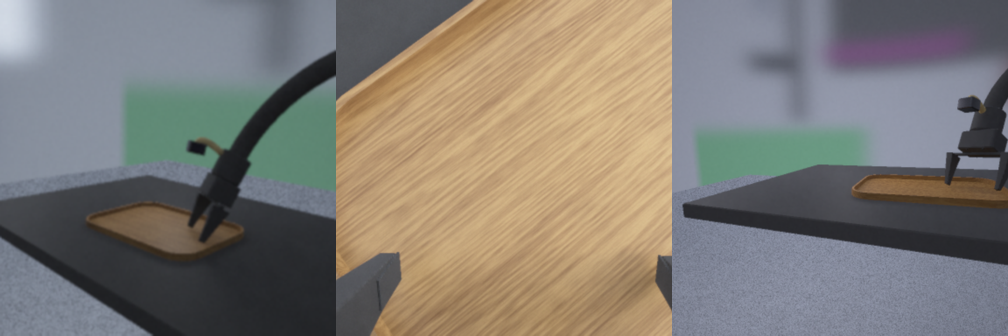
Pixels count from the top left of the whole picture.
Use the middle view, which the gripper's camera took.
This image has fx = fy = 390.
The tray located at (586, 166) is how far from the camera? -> roughly 16.8 cm
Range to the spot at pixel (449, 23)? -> roughly 18.1 cm
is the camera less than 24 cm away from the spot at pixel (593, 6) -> yes
